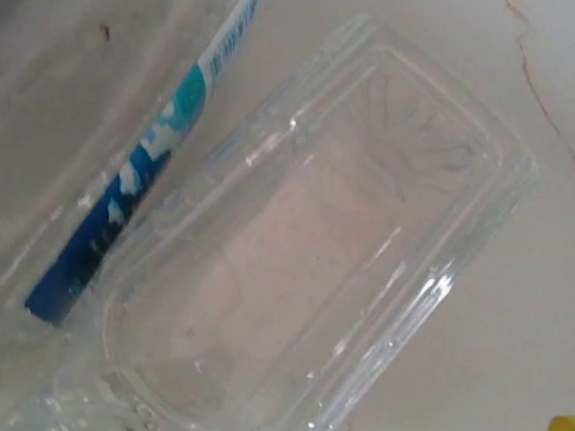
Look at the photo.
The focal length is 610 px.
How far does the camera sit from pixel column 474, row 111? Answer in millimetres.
192
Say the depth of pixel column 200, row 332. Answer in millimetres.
112
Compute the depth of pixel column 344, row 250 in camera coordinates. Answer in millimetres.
127
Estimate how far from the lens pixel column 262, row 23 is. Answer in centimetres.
18.9
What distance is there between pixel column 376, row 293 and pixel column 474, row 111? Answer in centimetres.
9.1
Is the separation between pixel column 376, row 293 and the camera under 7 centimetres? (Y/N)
N
